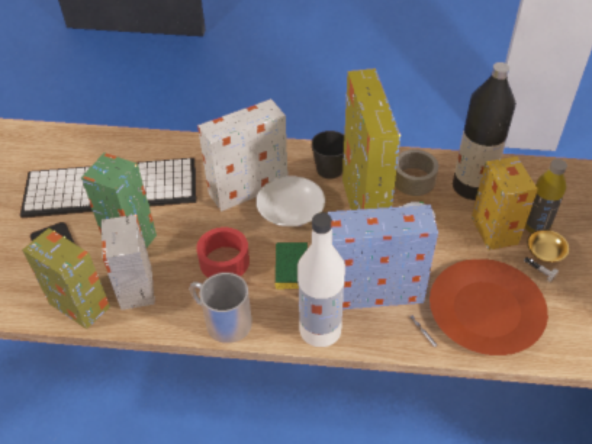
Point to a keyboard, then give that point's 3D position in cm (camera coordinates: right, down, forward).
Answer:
(71, 198), at (-46.8, -5.0, 149.1)

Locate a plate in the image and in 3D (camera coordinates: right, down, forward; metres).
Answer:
(488, 306), at (0.362, 0.159, 1.296)

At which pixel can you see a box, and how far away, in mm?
[126,261], 1218 mm

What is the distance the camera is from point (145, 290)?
1.287 m

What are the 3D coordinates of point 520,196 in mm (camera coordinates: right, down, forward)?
(418, -47, 1283)

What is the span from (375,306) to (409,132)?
152.7cm

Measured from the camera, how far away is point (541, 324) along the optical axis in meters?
1.254

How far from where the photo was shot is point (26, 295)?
1343 mm

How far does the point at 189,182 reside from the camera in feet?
4.960

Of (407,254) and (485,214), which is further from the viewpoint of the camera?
(485,214)

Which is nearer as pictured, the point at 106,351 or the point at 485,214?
the point at 485,214

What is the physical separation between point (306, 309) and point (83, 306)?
0.399 meters

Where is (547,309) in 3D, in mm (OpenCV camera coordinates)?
(468, 163, 1273)

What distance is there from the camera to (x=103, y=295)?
1286mm

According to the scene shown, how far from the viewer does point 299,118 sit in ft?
9.127

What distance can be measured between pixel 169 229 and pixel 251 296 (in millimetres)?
245

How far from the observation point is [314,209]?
1.461 meters

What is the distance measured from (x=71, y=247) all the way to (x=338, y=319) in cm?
47.3

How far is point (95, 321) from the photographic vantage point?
129.8cm
